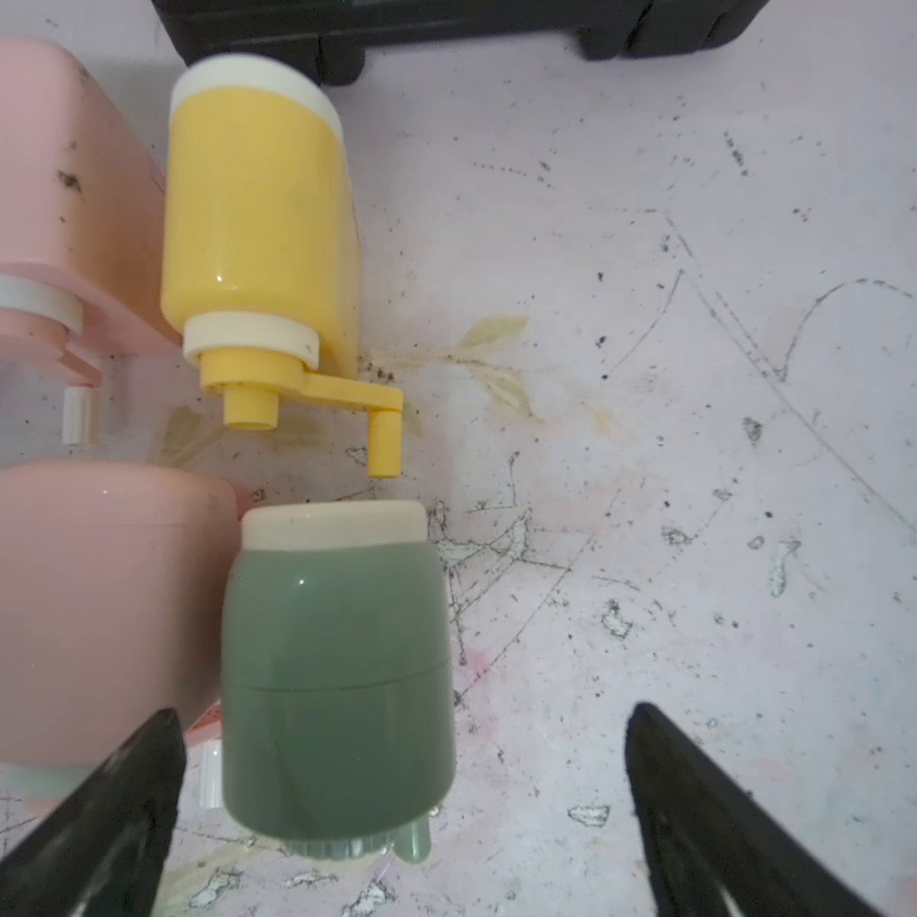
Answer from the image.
Relative to the gripper, the green pencil sharpener located at (340, 675) is on the left.
